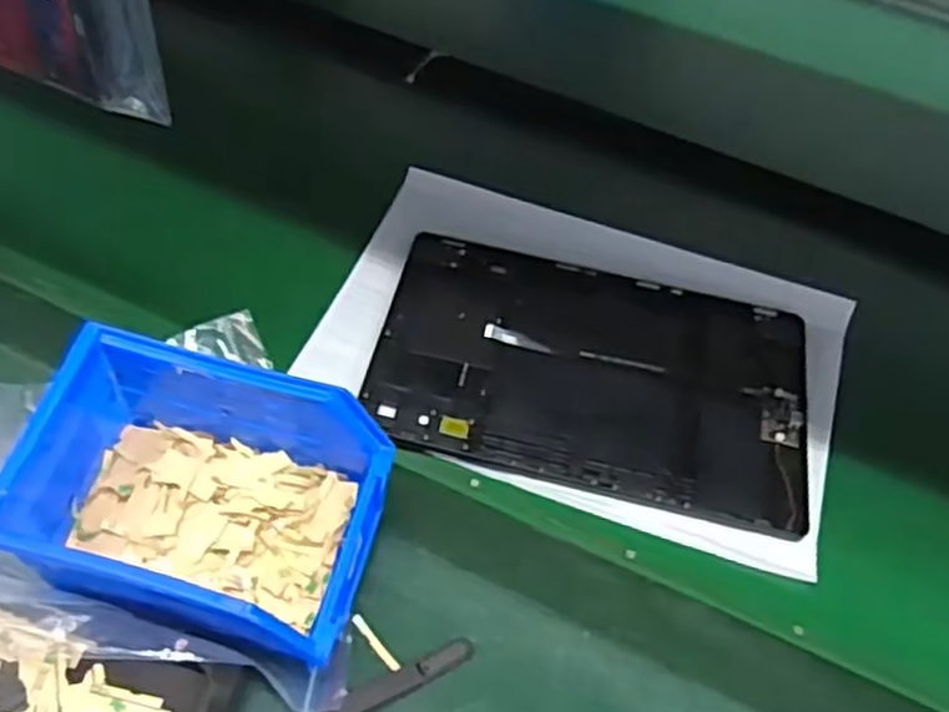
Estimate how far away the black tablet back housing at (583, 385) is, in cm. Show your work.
Edge pixels: (380, 335), (807, 429)
Actual size ~ 24.3 cm
Apparent size = sqrt((807 - 380)**2 + (429 - 335)**2) = 437 px
Focal length ~ 850 px
Distance from the camera = focal length * actual size / apparent size = 850 * 24.3 / 437 = 47.3 cm
